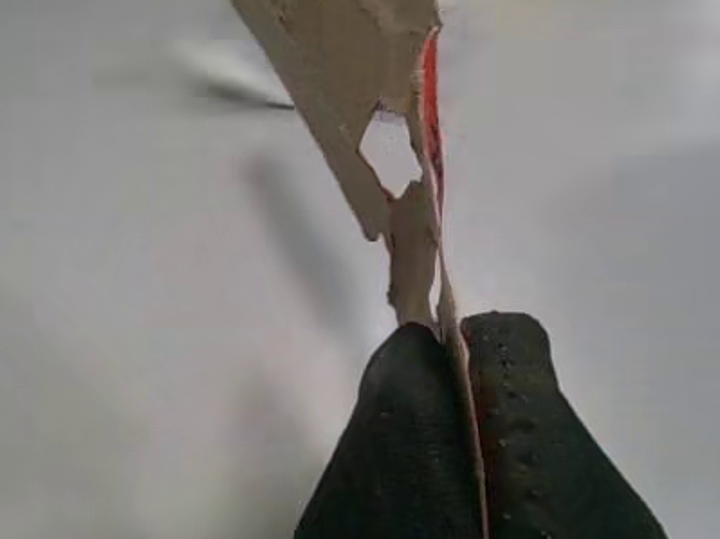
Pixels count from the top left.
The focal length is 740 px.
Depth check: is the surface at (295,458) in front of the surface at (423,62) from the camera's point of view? No
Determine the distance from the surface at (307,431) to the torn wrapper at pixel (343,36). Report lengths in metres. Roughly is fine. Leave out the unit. 0.10
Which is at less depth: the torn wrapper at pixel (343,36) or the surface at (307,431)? torn wrapper at pixel (343,36)
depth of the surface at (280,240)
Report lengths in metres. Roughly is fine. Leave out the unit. 0.24
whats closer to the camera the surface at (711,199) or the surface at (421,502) surface at (421,502)
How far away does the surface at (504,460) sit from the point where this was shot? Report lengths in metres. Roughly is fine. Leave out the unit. 0.07
